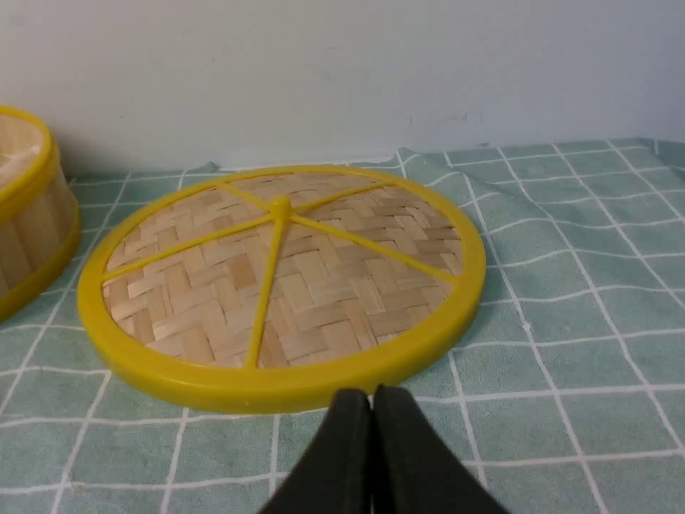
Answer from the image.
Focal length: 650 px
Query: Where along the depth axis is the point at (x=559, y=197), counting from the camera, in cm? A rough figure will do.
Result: 48
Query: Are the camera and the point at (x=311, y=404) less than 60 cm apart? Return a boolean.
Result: True
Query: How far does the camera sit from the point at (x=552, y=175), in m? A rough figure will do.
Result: 0.51
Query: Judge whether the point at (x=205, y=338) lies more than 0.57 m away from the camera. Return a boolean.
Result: False
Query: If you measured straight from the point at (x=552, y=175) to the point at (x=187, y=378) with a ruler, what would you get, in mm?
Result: 338
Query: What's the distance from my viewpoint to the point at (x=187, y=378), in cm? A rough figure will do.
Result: 31
